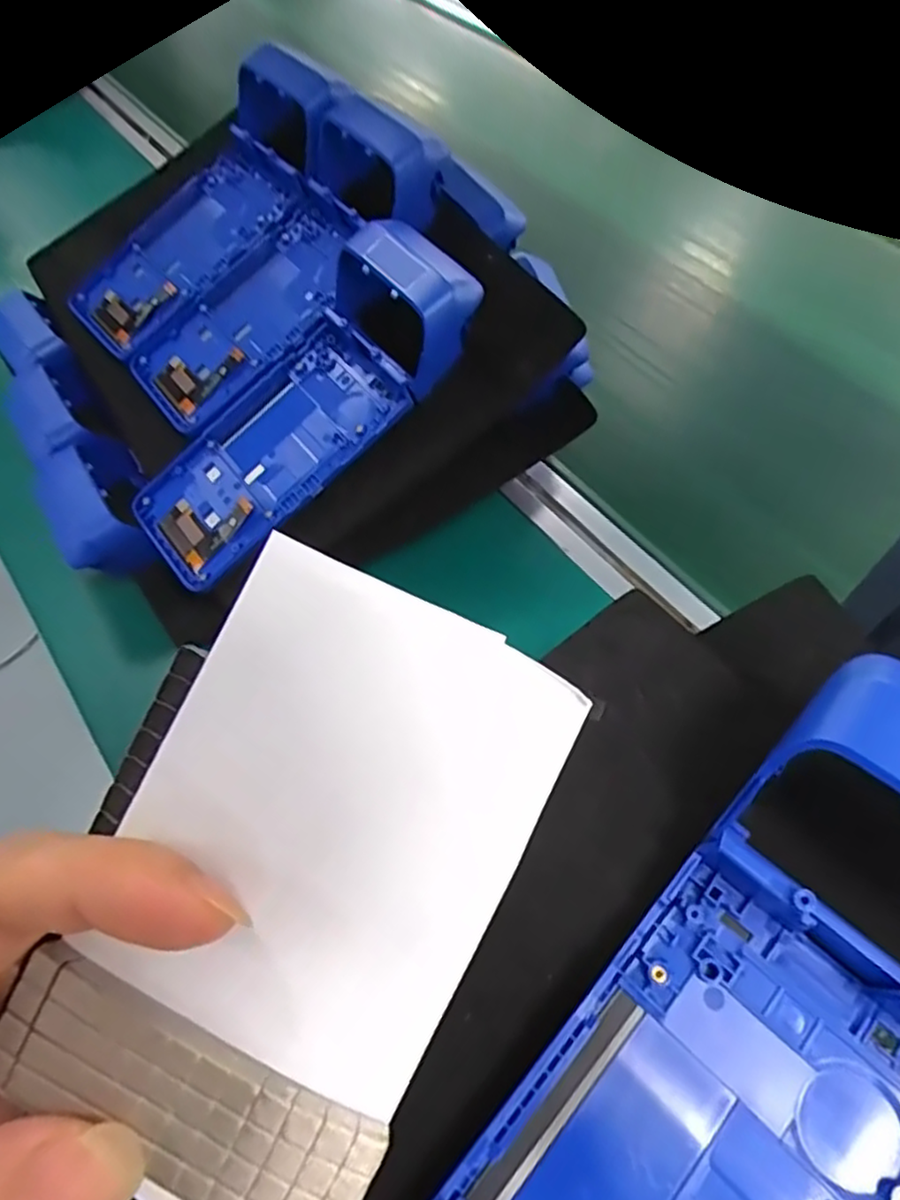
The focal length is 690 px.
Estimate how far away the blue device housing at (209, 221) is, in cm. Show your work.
Endpoints: (320, 66), (111, 353)
Physical span ≈ 22.6 cm
Apparent span = √((320 − 111)² + (353 − 66)²) = 355 px
Distance from the camera = focal length × physical span ÷ apparent span = 690 × 22.6 ÷ 355 = 43.9 cm
